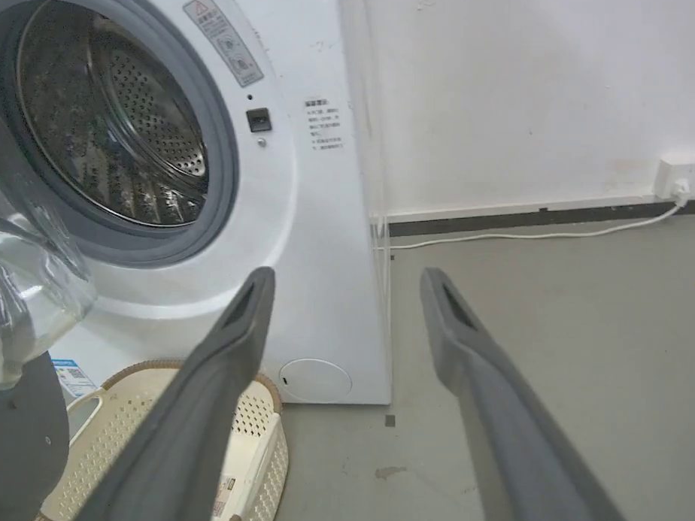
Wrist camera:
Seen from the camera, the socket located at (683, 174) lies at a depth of 82.8 centimeters.
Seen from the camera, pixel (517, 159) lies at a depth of 86.9 centimeters.
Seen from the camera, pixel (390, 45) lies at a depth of 76.3 centimeters.
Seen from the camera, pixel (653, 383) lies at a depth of 57.8 centimeters.
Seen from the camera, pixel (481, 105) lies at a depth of 81.0 centimeters.
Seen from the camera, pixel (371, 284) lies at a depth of 44.4 centimeters.
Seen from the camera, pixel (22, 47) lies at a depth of 39.1 centimeters.
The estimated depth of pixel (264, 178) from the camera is 39.7 centimeters.
